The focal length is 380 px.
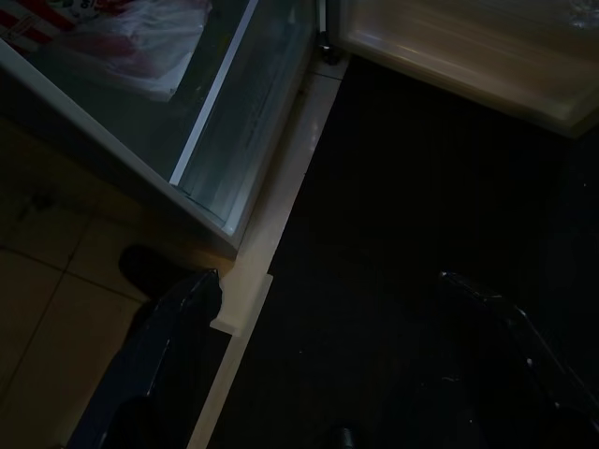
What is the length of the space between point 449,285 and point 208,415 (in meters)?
0.404

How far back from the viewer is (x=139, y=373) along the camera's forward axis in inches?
2.58

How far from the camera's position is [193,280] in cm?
9.4

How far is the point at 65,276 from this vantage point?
0.502 meters

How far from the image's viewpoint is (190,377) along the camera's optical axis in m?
0.082

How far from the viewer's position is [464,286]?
3.72 inches

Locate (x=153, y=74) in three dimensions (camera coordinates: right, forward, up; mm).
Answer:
(-95, 241, 94)

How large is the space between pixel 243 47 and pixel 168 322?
0.256m

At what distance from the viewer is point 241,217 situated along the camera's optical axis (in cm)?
41.1

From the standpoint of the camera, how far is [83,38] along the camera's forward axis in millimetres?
220

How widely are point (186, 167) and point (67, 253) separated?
359 millimetres

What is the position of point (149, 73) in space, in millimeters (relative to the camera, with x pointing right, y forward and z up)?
(-97, 240, 94)

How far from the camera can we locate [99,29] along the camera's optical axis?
22.0 cm

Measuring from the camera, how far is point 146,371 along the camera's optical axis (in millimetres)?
66

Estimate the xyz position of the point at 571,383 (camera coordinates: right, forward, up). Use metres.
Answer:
(0.046, 0.065, -0.028)
